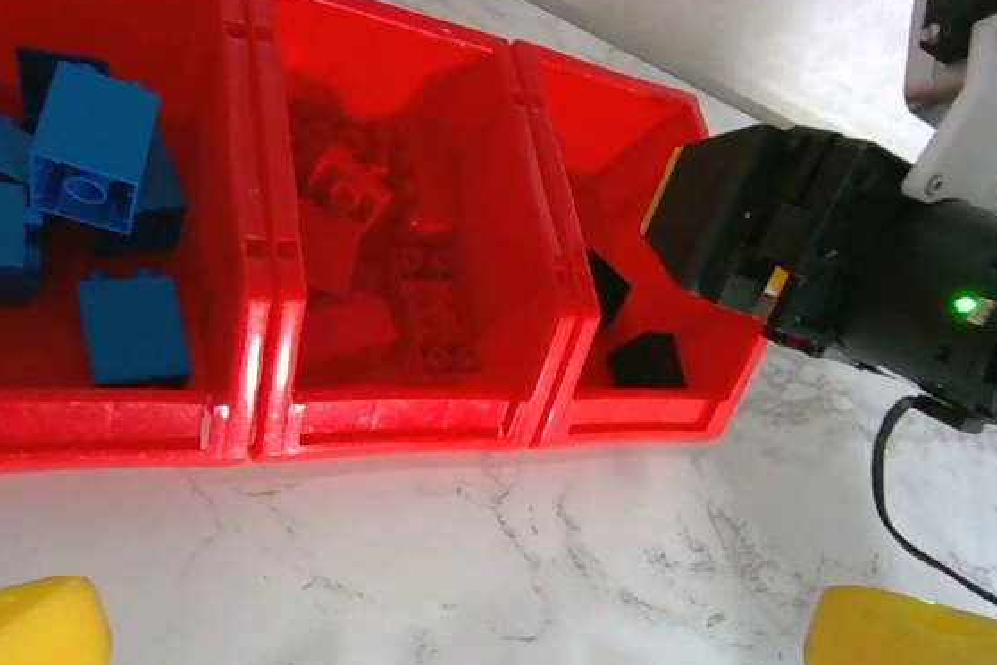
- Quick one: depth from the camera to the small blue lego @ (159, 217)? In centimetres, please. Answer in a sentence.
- The small blue lego @ (159, 217) lies at roughly 26.6 cm from the camera.
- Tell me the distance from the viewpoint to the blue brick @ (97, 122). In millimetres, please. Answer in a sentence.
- Relative to the camera, the blue brick @ (97, 122) sits at a depth of 224 mm.
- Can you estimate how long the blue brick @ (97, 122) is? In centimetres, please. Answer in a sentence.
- From one end to the other, the blue brick @ (97, 122) is roughly 4.8 cm.
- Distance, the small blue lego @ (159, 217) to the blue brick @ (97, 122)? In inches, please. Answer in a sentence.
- The direct distance between the small blue lego @ (159, 217) and the blue brick @ (97, 122) works out to 1.8 in.
